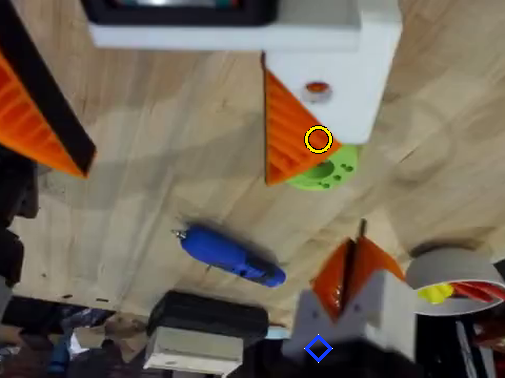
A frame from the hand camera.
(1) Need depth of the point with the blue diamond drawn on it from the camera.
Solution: 236 millimeters
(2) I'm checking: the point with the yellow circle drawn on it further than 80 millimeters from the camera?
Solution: yes
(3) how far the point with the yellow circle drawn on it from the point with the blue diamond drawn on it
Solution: 143 millimeters
